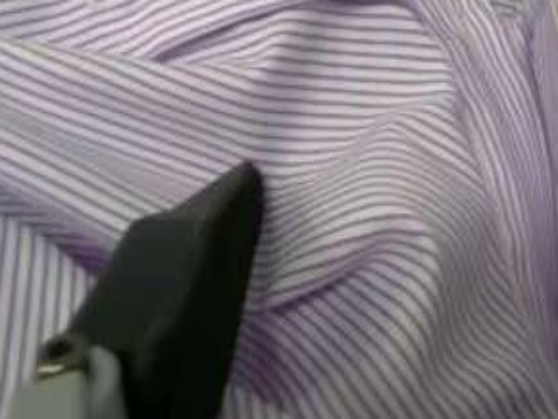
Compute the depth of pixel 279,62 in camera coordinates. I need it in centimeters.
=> 16.3cm
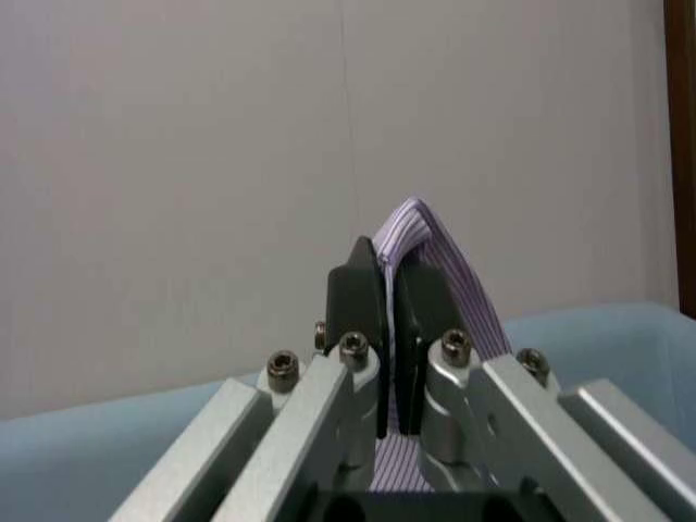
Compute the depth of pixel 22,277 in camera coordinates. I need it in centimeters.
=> 66.5cm
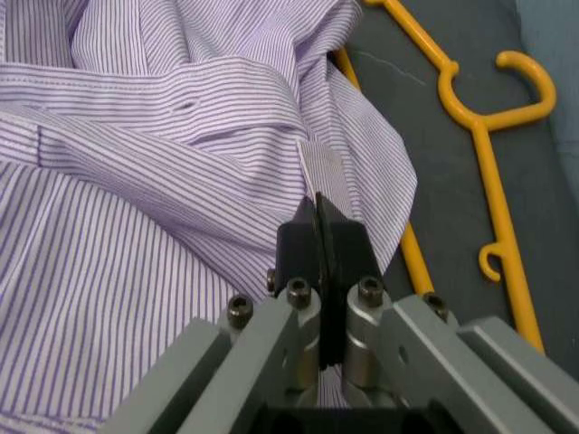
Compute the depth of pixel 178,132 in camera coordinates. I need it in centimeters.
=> 16.3cm
